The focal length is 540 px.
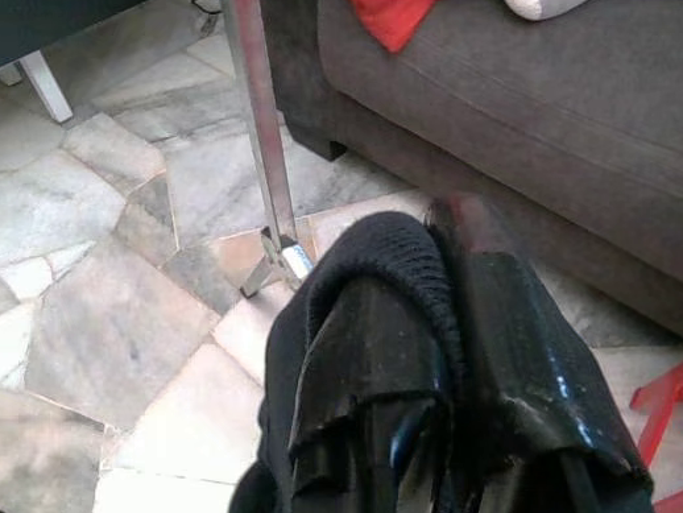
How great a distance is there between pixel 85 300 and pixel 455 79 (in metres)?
0.708

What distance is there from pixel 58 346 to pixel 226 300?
0.276 meters

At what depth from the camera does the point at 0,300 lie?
3.098 ft

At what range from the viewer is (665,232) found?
613 mm

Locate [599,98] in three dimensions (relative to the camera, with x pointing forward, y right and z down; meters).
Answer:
(0.590, 0.289, -0.178)

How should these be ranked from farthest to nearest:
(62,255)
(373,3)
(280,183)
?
(62,255), (373,3), (280,183)

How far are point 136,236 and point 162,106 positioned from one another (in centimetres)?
40.0

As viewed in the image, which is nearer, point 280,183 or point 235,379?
point 280,183

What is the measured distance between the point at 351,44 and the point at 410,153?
201mm

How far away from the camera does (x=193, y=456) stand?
2.489 ft

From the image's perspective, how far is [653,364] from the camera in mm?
809

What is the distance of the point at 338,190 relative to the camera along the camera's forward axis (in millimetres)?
1065

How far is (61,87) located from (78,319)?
705 millimetres

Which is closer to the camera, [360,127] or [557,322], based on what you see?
[557,322]

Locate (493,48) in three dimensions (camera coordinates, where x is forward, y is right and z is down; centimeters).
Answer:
(64.1, 18.5, -25.2)

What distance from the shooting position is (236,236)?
1003 mm

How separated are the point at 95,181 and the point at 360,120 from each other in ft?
1.902

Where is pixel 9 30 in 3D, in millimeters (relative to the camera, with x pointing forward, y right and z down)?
(979, -595, -405)

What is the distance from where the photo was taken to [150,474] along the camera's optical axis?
748mm

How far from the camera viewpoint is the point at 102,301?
930mm

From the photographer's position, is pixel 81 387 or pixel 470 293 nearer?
pixel 470 293

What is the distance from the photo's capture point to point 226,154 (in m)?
1.146

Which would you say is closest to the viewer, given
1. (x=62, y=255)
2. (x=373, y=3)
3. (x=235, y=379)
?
(x=373, y=3)
